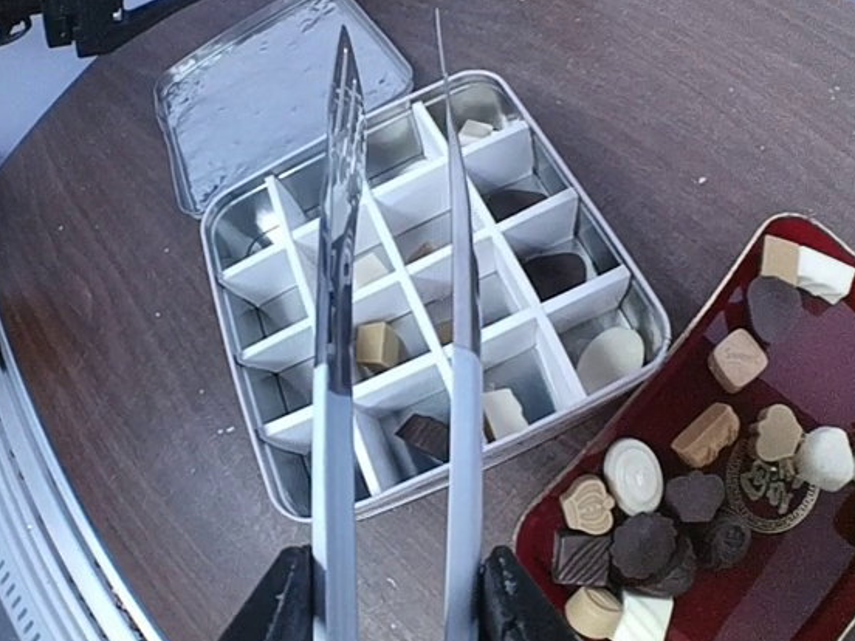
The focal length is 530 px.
| gripper-frame in-plane fingertip move to the divided tin at x=505, y=161 | right: 59 millimetres and up: 41 millimetres |
| finger-to-chocolate at x=634, y=474 gap | 159 millimetres |
| the red tray at x=815, y=386 forward distance from tips along the tool axis | 105 millimetres |
| the divided tin at x=505, y=161 forward separation from fingertips along the tool axis | 207 millimetres |
| the red tray at x=815, y=386 lateral offset from jaws | right: 216 millimetres |
